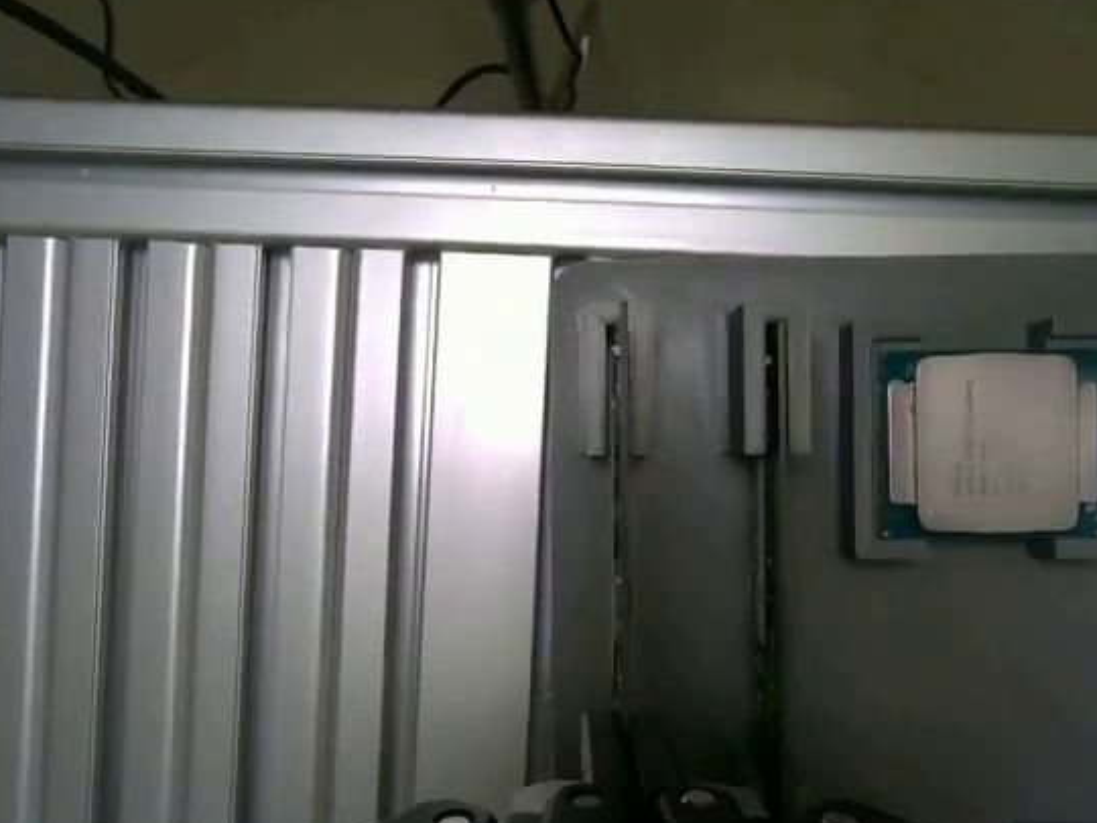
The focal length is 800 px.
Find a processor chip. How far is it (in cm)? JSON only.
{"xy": [998, 429], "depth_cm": 19.0}
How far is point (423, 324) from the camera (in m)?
0.22
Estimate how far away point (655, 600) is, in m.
0.21
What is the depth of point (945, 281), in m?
0.20
